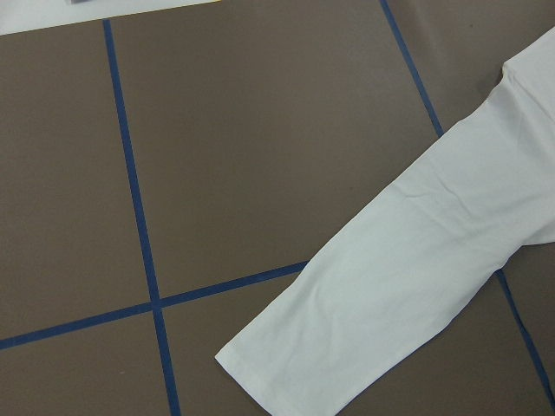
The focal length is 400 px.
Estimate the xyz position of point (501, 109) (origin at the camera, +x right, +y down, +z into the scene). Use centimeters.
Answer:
(31.0, -14.0, 55.8)

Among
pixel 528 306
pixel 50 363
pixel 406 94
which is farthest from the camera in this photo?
pixel 406 94

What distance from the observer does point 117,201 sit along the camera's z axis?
0.478 m

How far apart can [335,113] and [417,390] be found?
349 mm

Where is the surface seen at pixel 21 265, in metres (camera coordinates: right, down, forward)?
(-0.285, 0.061, 0.447)

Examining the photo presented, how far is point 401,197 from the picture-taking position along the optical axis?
50.6cm

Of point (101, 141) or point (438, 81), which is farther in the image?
point (438, 81)

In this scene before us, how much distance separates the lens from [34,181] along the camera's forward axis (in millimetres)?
477

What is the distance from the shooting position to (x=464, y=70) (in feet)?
1.891

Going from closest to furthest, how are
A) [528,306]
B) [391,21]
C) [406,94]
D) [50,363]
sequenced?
[50,363], [528,306], [406,94], [391,21]

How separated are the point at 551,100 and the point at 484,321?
1.111 ft

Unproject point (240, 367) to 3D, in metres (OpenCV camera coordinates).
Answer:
(-0.040, 0.168, 0.431)

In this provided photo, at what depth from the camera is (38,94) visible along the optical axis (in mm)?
512

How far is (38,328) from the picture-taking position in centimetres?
42.9

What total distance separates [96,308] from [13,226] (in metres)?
0.138

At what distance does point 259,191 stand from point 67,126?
0.831ft

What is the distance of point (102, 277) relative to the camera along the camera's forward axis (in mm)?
450

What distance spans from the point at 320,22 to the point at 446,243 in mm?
354

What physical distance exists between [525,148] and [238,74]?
39.9 cm

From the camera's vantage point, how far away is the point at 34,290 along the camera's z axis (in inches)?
17.32

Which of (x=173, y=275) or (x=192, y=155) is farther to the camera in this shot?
(x=192, y=155)

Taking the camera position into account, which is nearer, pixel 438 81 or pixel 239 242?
pixel 239 242

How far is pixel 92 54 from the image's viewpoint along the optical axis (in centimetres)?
53.6
